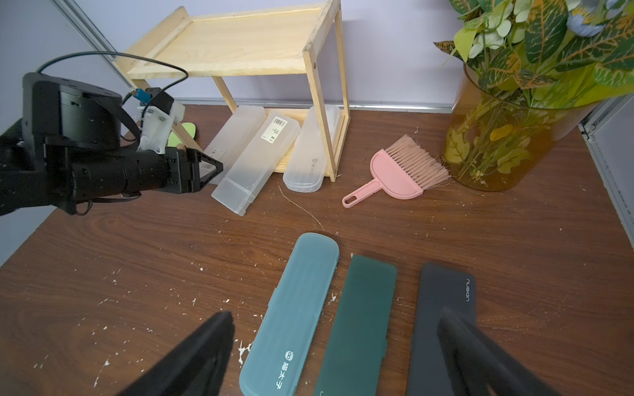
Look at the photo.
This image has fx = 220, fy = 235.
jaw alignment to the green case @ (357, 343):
3.8 cm to the right, then 19.6 cm down.
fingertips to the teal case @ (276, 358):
25.8 cm.
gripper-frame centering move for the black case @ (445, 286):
16.0 cm to the right, then 14.8 cm down.
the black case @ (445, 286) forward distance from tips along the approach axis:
16.1 cm.
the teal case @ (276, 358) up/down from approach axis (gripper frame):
22.1 cm down.
